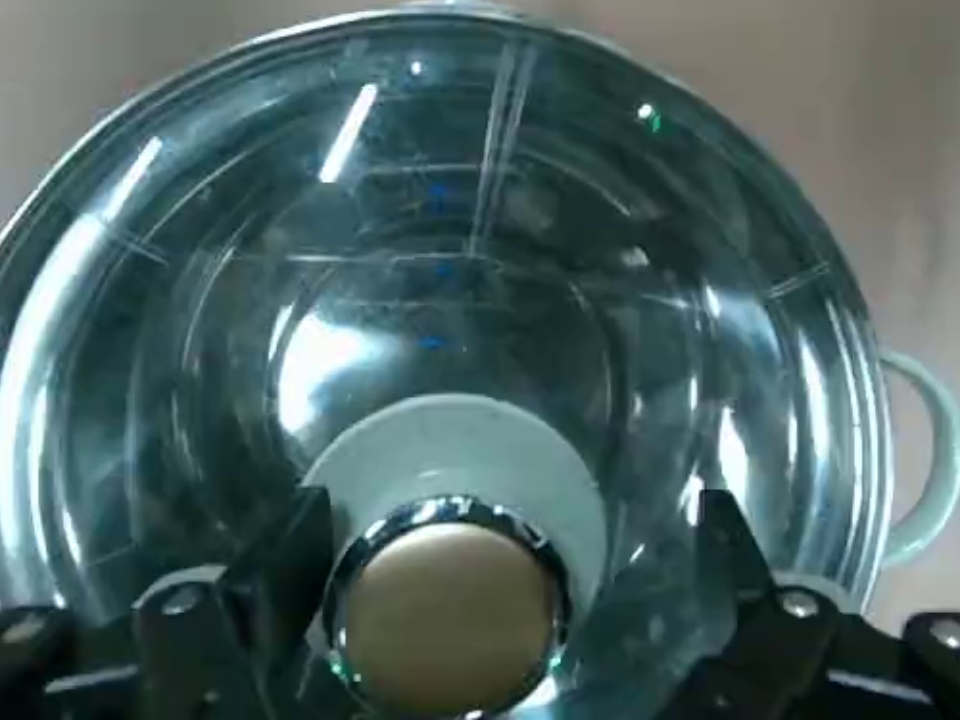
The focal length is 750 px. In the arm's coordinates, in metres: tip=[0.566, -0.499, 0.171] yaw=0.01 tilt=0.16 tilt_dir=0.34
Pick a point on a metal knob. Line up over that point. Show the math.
Metal knob: at (450, 605)
Going straight down, the gripper lands at: (516, 511)
Offset right in the image ≈ -0.014 m
Offset up in the image ≈ -0.007 m
Image right, in the arm's axes = (cos(yaw), sin(yaw)) = (cos(0.01), sin(0.01)) = (1.000, 0.010)
Image up, in the arm's axes = (-sin(yaw), cos(yaw)) = (-0.010, 1.000)
Move = offset right × image right + offset up × image up = -0.014 × (1.000, 0.010) + (-0.007) × (-0.010, 1.000) = (-0.014, -0.007) m
New position = tip + move = (0.566, -0.499) + (-0.014, -0.007) = (0.552, -0.506) m
Distance to move = √((-0.014)² + (-0.007)²) = 0.016 m
Lined up already (within 0.02 m)? 0.016 < 0.02, so yes
